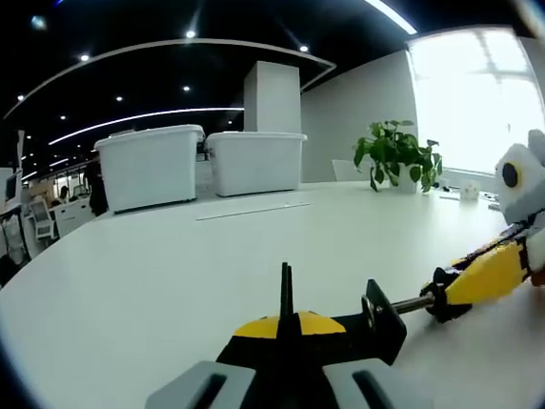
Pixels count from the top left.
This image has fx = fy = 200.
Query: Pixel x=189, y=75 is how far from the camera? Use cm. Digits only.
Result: 308.2
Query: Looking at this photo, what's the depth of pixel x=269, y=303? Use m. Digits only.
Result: 0.143
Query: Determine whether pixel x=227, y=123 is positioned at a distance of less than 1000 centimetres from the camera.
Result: Yes
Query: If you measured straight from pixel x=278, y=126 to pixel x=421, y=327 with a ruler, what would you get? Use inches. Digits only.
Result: 121.6
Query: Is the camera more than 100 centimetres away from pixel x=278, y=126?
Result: Yes
